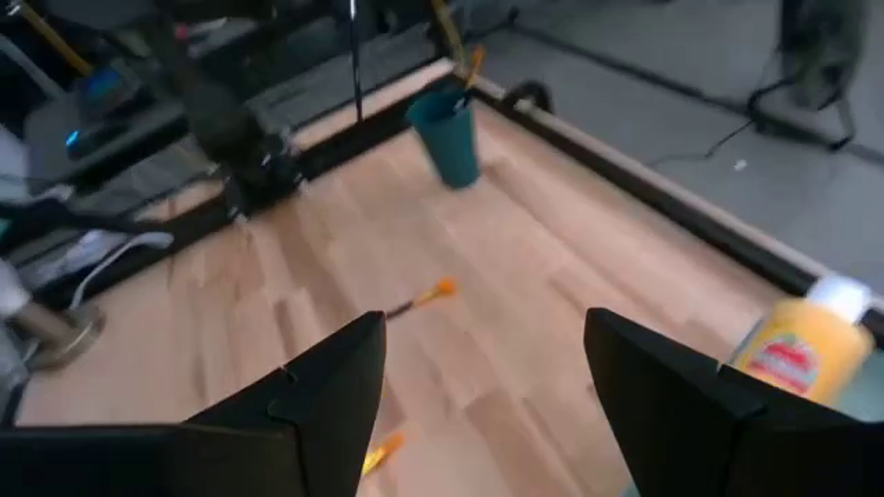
<question>Suppose each object is pasted where the other one was. Is the dark teal cup at (444,130) now to the right or left of the yellow bottle at (805,351)?</question>
<answer>right</answer>
<question>To focus on the yellow bottle at (805,351) instead of the dark teal cup at (444,130), should a photographer set the lens farther or nearer?</question>
<answer>nearer</answer>
<question>If you stuck a marker halfway between the dark teal cup at (444,130) and the yellow bottle at (805,351), which side of the marker would the dark teal cup at (444,130) be on, left or right?</question>
<answer>left</answer>
<question>Assuming identical actual sizes, which would cover fewer pixels: the dark teal cup at (444,130) or the yellow bottle at (805,351)?</question>
<answer>the dark teal cup</answer>
